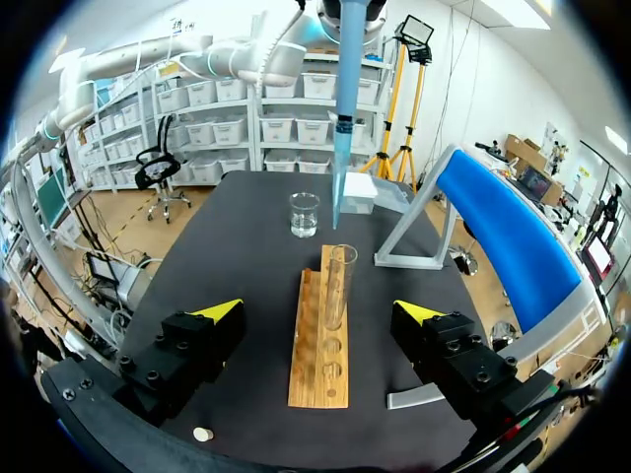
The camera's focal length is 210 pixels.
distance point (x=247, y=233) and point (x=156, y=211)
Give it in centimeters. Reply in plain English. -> Just about 203.4 centimeters.
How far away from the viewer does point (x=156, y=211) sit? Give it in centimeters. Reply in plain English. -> Looks like 172.8 centimeters.
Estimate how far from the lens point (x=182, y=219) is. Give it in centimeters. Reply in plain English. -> 166.4 centimeters or so.
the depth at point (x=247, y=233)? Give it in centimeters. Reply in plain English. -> That's 47.3 centimeters.
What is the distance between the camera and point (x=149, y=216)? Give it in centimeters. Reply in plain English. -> The camera is 158.9 centimeters from point (x=149, y=216).
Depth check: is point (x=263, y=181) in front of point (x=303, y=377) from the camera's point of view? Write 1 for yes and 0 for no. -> 0
